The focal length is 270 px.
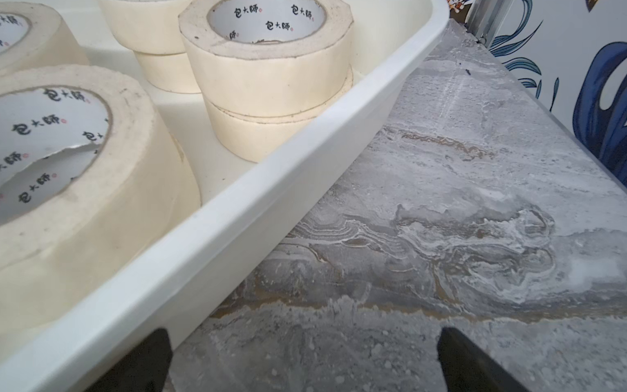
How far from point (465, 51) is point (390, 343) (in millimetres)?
349

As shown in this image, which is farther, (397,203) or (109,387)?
(397,203)

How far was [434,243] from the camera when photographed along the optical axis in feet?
0.57

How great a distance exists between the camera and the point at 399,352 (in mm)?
138

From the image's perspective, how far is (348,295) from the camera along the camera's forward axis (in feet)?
0.50

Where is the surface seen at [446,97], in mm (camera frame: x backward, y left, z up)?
(-271, -130, 90)

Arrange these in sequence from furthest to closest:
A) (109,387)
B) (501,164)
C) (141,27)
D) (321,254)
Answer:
(501,164), (141,27), (321,254), (109,387)

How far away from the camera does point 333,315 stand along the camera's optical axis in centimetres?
14.7

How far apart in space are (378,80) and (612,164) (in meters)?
0.27

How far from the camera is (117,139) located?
0.10 metres

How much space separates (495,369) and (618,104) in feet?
1.01

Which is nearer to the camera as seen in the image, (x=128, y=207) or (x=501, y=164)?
(x=128, y=207)

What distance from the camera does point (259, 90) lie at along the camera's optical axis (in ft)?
0.49

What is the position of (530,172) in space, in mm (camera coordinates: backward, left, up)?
(-214, -166, 17)

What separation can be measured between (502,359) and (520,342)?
15 millimetres

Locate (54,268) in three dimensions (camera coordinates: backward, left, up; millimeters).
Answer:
(-84, 80, -21)

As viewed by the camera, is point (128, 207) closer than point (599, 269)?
Yes

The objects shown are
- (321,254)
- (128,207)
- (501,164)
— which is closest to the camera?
(128,207)

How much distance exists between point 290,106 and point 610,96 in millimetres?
304

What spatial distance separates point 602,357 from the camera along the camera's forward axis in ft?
0.46

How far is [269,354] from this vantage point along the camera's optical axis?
13.6 cm

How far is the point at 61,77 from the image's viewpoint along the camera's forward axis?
12.4cm

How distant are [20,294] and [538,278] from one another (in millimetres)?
236
